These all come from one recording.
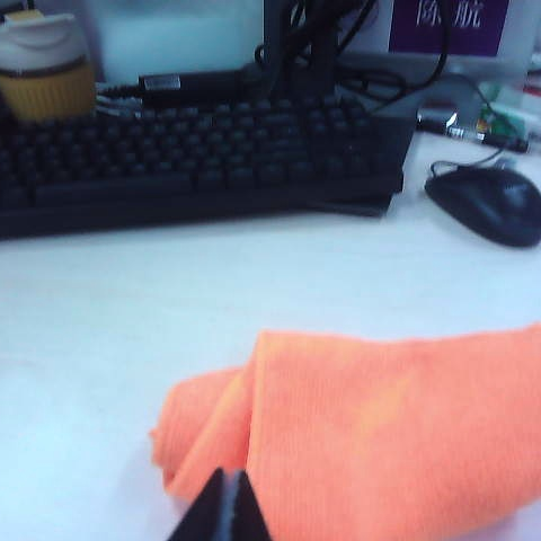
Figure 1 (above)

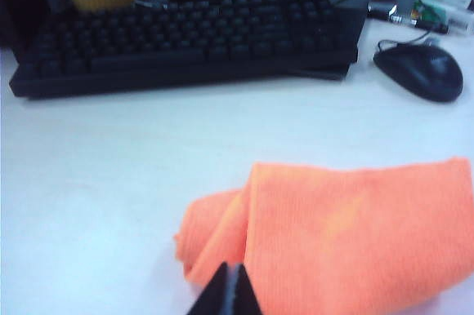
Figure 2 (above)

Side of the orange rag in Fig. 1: right.
